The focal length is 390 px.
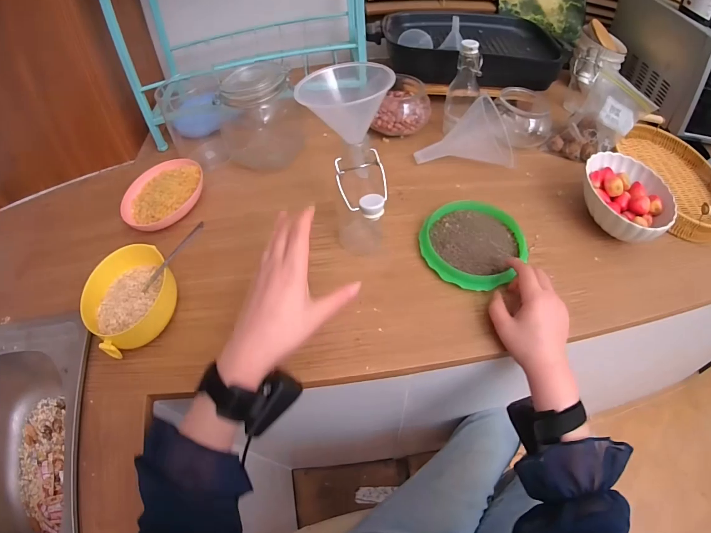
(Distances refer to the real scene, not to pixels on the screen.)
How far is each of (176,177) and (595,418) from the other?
137.3 cm

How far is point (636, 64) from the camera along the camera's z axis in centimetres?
61.5

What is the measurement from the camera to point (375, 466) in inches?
37.98

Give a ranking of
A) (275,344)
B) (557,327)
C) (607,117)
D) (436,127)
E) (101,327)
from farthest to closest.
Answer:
1. (436,127)
2. (607,117)
3. (101,327)
4. (557,327)
5. (275,344)

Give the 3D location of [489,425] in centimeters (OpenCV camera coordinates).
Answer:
(23.0, 27.7, 59.8)

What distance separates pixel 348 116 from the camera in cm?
33.3

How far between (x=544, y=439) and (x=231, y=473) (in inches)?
12.13

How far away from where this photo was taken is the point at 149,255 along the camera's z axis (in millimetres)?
414

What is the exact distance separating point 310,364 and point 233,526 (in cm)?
19.2

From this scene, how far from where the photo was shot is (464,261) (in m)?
0.435

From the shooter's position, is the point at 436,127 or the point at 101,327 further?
the point at 436,127

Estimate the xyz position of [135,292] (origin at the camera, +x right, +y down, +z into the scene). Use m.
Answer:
(-0.267, 0.029, 0.409)

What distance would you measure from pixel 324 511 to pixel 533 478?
0.765 m

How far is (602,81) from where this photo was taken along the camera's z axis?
438 millimetres

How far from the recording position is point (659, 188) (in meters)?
0.417

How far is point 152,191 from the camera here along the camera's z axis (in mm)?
526

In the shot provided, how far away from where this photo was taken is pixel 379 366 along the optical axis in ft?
1.245

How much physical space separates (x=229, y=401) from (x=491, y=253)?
0.328 meters

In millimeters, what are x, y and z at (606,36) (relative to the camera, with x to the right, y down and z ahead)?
(519, -501, 579)

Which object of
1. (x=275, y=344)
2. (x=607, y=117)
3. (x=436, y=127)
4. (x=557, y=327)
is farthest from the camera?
(x=436, y=127)

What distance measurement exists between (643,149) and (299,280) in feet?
2.283
